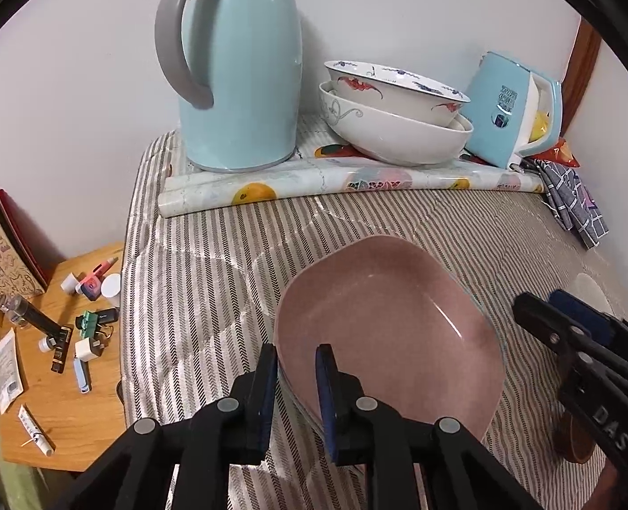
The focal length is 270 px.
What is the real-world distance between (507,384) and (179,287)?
0.923 feet

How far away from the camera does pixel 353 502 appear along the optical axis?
113 millimetres

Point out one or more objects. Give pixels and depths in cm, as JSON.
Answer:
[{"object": "wooden side table", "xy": [81, 425], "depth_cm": 21.0}, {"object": "pink squarish plate", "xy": [389, 330], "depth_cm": 16.4}, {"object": "tall pale-blue jug", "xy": [240, 71], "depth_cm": 18.5}]

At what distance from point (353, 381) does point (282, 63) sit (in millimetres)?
248

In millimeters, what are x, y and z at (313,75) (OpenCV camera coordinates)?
(4, -257, 329)

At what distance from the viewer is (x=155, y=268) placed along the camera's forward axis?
0.190 m

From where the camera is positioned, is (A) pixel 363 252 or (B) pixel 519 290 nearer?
(A) pixel 363 252

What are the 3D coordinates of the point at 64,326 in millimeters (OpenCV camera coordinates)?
(-388, 99, 280)

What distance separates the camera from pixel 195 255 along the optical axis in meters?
0.202

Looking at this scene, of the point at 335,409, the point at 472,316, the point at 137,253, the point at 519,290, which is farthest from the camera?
the point at 519,290

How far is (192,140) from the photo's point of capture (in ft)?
0.781

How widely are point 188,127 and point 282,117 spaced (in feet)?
0.306

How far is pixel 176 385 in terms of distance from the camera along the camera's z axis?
0.469 ft

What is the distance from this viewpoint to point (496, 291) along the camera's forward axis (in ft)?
0.749

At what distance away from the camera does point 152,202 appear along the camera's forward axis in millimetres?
230

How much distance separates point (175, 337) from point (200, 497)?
0.144m

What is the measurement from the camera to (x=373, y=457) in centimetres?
5.3

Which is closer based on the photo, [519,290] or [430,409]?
[430,409]
